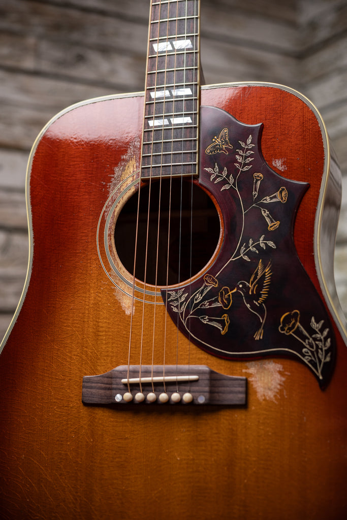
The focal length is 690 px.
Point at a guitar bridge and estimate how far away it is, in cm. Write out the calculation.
Pixel: (164, 387)
Edges: (83, 385), (245, 387)
Apparent size = sqrt((245 - 83)^2 + (387 - 385)^2) = 162 px
Physical size: about 15.3 cm
Distance from the camera = focal length * physical size / apparent size = 690 * 15.3 / 162 = 65.2 cm
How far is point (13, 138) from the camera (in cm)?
100.2
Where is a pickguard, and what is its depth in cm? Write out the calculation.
Pixel: (253, 260)
Edges: (223, 110), (272, 356)
Apparent size = sqrt((272 - 223)^2 + (356 - 110)^2) = 251 px
Physical size: about 24.2 cm
Distance from the camera = focal length * physical size / apparent size = 690 * 24.2 / 251 = 66.5 cm
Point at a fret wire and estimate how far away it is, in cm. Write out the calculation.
Pixel: (167, 165)
Edges: (141, 166), (194, 163)
Apparent size = sqrt((194 - 141)^2 + (166 - 163)^2) = 53 px
Physical size: about 5.6 cm
Distance from the camera = focal length * physical size / apparent size = 690 * 5.6 / 53 = 72.9 cm
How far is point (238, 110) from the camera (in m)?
0.71
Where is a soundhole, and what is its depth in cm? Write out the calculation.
Pixel: (167, 232)
Edges: (131, 273), (202, 190)
Apparent size = sqrt((202 - 131)^2 + (273 - 190)^2) = 109 px
Physical size: about 12.0 cm
Distance from the camera = focal length * physical size / apparent size = 690 * 12.0 / 109 = 76.0 cm
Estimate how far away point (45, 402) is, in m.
0.68
